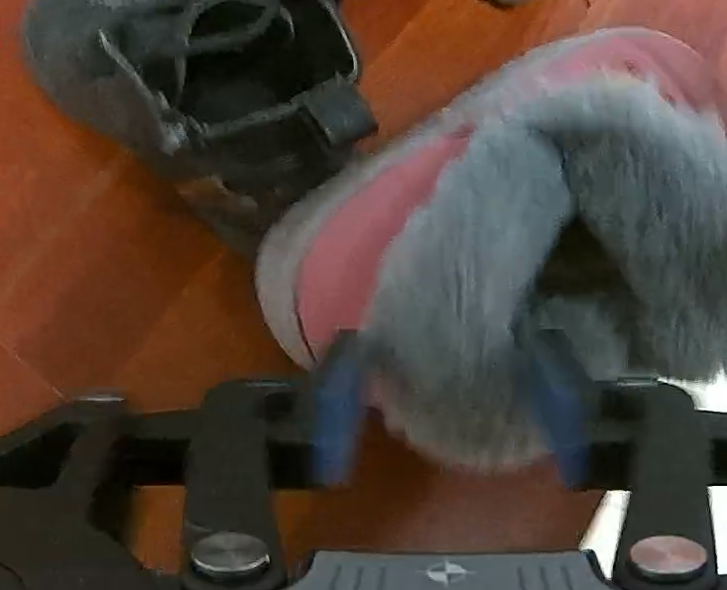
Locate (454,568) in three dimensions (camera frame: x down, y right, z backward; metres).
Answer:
(0.026, 0.008, -0.066)

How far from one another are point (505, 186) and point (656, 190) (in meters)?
0.027

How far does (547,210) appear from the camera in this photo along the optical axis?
128 mm

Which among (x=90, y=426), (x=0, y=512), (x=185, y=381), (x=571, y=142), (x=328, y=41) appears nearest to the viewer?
(x=0, y=512)

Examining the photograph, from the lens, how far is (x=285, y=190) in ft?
0.764

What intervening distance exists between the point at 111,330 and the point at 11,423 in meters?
0.052

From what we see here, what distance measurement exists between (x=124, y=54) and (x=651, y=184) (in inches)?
6.02

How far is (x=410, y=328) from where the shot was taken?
0.135 meters

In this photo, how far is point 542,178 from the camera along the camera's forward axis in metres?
0.128

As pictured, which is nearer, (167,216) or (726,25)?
(167,216)

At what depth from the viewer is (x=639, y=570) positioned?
6.2 centimetres

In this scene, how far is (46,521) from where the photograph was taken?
71mm

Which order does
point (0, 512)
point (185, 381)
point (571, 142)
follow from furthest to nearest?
point (185, 381)
point (571, 142)
point (0, 512)

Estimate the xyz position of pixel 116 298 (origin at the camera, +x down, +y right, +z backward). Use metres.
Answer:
(0.004, -0.091, -0.266)

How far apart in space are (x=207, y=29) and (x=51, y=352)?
0.130m

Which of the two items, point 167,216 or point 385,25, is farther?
point 385,25

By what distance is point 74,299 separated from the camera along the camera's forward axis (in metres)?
0.264

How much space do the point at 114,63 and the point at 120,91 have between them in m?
0.016

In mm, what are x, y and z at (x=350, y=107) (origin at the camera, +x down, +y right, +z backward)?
(-52, -4, -204)

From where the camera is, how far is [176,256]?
27.4cm

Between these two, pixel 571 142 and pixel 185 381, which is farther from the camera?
pixel 185 381

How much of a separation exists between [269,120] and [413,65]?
0.440 feet

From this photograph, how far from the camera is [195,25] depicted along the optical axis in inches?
8.24
